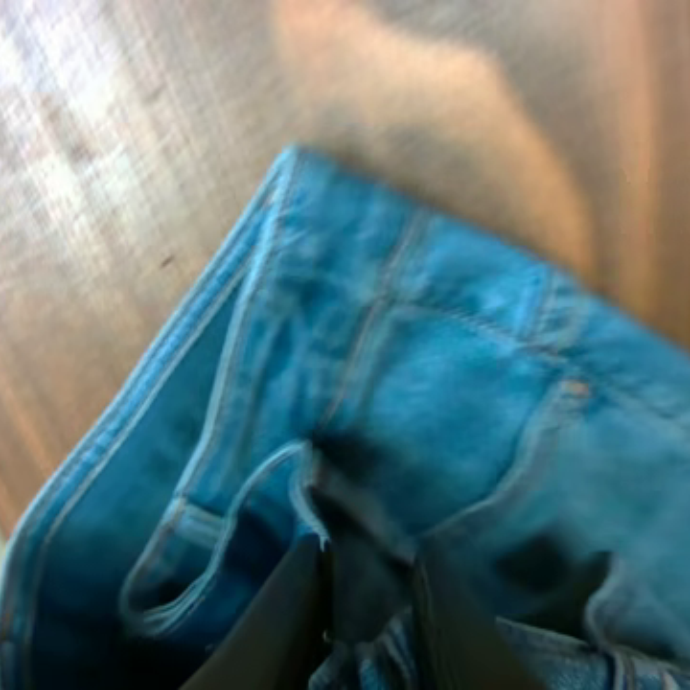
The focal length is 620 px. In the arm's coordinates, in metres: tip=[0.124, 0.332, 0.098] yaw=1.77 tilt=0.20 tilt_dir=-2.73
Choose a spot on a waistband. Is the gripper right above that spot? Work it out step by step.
Waistband: at (589, 349)
Spot straight below the gripper: (385, 374)
Error right in the image ≈ 0.062 m
Error up in the image ≈ 0.009 m
Image right, in the arm's axes = (cos(yaw), sin(yaw)) = (cos(1.77), sin(1.77)) = (-0.198, 0.980)
Image up, in the arm's axes = (-sin(yaw), cos(yaw)) = (-0.980, -0.198)
Move = error right * image right + error up * image up = 0.062 * (-0.198, 0.980) + 0.009 * (-0.980, -0.198) = (-0.021, 0.059) m
New position = tip + move = (0.124, 0.332) + (-0.021, 0.059) = (0.103, 0.391) m
Length of the move = sqrt((-0.021)^2 + 0.059^2) = 0.063 m
Lined up (within 0.02 m)? 0.063 >= 0.02, so no
